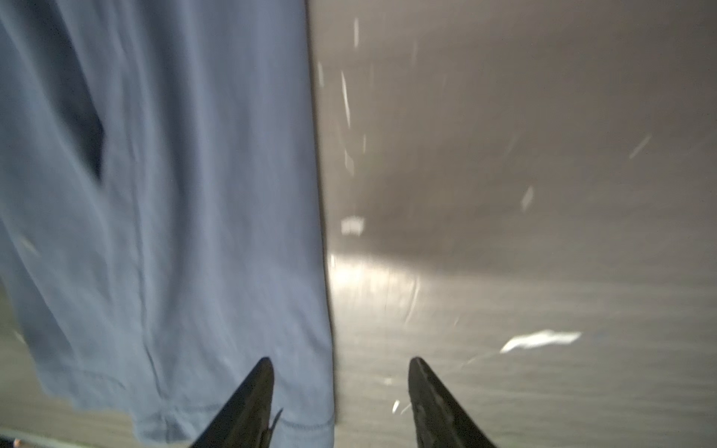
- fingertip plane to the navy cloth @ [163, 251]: 0.062 meters.
